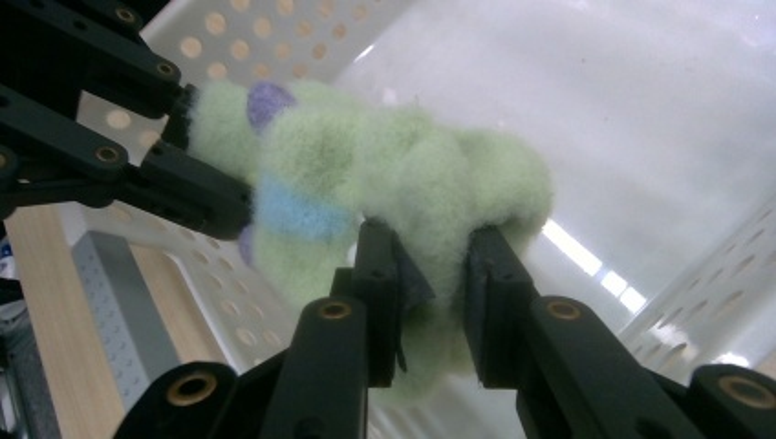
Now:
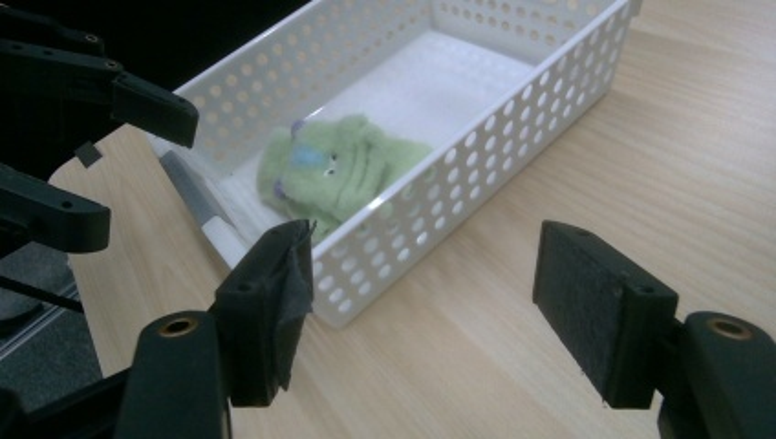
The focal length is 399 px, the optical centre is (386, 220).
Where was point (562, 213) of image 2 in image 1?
out of view
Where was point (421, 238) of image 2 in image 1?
hidden
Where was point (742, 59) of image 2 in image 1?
out of view
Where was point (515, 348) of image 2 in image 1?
out of view
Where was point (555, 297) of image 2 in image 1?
on the gripper
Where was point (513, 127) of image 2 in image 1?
out of view
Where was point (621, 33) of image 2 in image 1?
out of view
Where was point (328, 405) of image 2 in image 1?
out of view
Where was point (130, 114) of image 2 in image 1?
moved
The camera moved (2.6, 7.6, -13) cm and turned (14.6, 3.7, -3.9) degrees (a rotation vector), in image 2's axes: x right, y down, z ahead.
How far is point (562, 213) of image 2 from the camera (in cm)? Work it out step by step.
Match in image 1: out of view, so can't triangulate
Depth by eye ≈ 24.6 cm
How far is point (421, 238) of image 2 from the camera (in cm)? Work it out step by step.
Match in image 1: hidden, so can't triangulate
Depth by eye ≈ 23.7 cm
